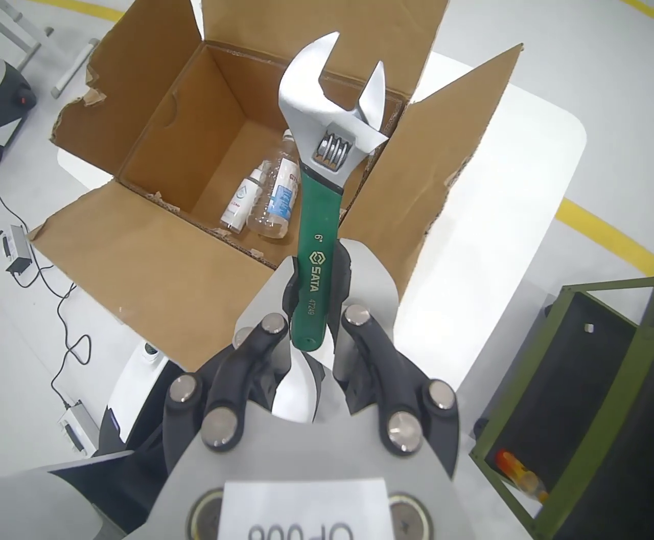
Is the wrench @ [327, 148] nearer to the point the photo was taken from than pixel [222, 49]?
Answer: Yes
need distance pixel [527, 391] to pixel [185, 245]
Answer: 41.9 inches or so.
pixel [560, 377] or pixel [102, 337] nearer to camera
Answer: Pixel [560, 377] is the nearer one.
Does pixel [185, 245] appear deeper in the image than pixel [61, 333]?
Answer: No
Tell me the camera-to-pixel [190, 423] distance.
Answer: I'd say 2.5 inches.
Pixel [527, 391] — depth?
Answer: 29.5 inches.
